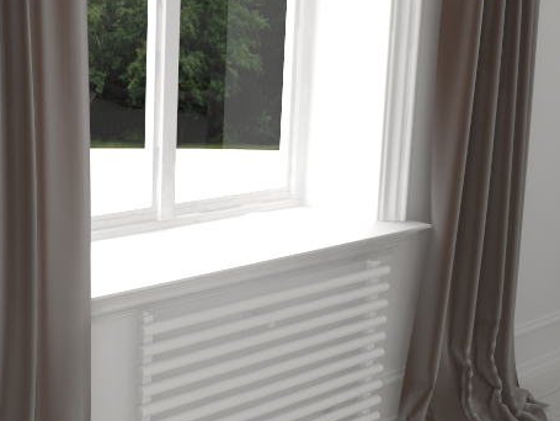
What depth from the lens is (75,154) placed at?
2134 millimetres

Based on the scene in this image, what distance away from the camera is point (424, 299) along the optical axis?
3212mm

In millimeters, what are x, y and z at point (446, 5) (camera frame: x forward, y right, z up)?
(3062, 459, 568)

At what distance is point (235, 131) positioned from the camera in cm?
316

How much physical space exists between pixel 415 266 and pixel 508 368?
455 mm

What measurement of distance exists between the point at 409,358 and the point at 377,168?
1.89 ft

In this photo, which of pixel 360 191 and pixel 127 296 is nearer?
pixel 127 296

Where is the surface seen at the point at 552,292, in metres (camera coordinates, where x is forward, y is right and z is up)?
(3.98, 0.98, -0.30)

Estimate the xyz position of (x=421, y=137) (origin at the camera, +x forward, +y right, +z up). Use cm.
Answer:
(322, 41, 21)

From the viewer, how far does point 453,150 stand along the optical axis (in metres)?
3.10

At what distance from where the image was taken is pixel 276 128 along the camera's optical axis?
10.8ft

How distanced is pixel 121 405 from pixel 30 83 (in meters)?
0.87

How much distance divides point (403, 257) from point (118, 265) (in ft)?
3.35

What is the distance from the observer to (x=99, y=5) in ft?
8.92

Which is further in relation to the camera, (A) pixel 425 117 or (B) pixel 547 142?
(B) pixel 547 142

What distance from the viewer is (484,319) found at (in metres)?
3.36

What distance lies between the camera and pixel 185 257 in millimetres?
2657

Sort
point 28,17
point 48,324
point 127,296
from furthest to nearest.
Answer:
point 127,296 > point 48,324 > point 28,17

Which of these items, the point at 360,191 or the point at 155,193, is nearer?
the point at 155,193

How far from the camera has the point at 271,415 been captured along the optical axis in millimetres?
2928

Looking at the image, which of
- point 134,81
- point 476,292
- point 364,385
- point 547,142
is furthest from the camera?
point 547,142

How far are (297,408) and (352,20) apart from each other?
1.12 m

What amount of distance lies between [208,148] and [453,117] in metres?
0.69
